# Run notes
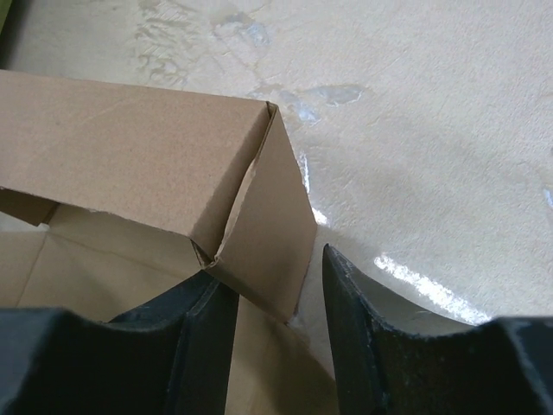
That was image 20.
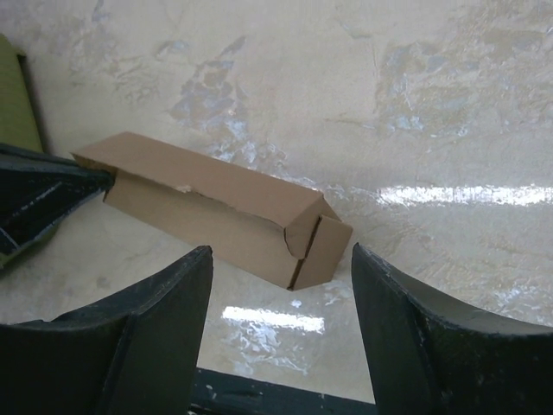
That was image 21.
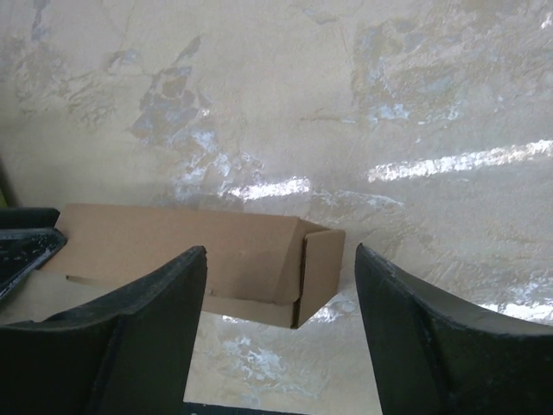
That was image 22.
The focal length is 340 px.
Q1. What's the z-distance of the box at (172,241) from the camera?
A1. roughly 19 centimetres

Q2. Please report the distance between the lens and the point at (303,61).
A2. roughly 28 centimetres

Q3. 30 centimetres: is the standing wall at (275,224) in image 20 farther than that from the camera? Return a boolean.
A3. false

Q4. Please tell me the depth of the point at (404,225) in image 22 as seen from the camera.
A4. roughly 24 centimetres

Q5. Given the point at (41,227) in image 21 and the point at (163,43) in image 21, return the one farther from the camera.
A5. the point at (163,43) in image 21

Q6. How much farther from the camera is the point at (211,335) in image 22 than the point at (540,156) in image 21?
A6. 6 centimetres

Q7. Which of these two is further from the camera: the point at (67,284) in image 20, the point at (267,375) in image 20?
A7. the point at (67,284) in image 20

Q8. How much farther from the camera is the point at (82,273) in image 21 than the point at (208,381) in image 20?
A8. 32 centimetres

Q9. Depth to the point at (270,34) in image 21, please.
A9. roughly 34 centimetres

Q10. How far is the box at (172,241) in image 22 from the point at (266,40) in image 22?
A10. roughly 20 centimetres

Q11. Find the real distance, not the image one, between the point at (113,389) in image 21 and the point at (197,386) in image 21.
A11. roughly 30 centimetres

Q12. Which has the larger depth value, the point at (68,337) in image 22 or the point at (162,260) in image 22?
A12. the point at (162,260) in image 22

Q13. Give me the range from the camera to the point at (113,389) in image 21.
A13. roughly 7 centimetres

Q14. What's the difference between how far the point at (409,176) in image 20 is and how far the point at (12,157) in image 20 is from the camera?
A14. roughly 7 centimetres

